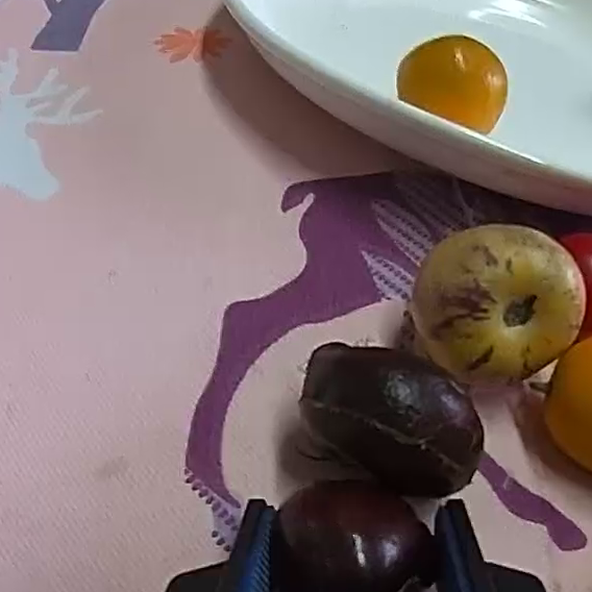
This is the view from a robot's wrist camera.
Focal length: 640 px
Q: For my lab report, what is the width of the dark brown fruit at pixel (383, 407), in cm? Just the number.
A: 2.3
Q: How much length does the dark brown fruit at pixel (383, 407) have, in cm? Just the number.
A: 3.9
